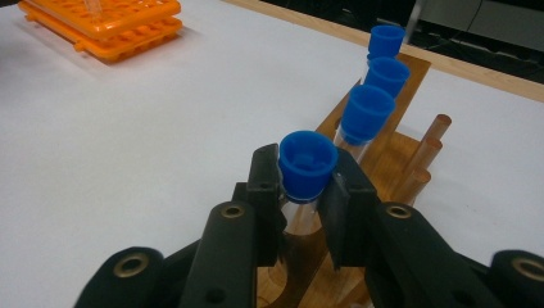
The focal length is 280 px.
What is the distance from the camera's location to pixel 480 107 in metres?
0.310

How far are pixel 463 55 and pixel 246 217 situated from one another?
6.859 ft

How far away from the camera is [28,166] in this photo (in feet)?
0.754

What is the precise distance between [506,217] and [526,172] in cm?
6.5

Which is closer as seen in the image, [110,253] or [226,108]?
[110,253]

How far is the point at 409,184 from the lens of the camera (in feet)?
0.477

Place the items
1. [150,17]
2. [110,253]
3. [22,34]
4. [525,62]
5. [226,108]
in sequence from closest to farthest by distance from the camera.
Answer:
[110,253], [226,108], [150,17], [22,34], [525,62]

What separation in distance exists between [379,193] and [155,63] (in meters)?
0.303

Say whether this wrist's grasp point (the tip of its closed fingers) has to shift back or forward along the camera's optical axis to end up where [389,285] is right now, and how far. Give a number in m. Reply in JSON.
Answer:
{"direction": "back", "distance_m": 0.045}

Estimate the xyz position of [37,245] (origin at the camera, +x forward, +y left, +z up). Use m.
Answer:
(0.184, 0.156, -0.061)

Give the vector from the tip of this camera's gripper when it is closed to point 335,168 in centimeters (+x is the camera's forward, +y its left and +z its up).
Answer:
(-2.6, -1.1, 0.2)

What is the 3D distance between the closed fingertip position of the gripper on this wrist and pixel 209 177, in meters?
0.132

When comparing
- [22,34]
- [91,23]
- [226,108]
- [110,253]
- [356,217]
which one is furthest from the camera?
[22,34]

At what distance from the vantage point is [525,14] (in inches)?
48.77

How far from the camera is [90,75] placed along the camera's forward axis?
1.074 feet

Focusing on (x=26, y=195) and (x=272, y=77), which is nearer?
(x=26, y=195)

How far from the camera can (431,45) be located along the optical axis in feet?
5.742

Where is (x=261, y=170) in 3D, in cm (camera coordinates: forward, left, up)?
(8.6, 0.3, -0.5)

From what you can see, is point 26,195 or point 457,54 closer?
point 26,195

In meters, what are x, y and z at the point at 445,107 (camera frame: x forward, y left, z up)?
(0.307, -0.193, 0.051)

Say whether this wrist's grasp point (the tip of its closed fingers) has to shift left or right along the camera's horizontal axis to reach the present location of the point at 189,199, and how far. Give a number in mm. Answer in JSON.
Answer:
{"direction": "left", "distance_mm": 72}

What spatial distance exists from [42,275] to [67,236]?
26 millimetres

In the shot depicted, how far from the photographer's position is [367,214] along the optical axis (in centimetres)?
7.6

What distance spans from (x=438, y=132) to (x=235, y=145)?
16.0 cm

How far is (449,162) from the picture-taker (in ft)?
0.820

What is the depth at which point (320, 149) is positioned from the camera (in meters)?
0.091

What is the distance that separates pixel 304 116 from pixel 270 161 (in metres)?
0.205
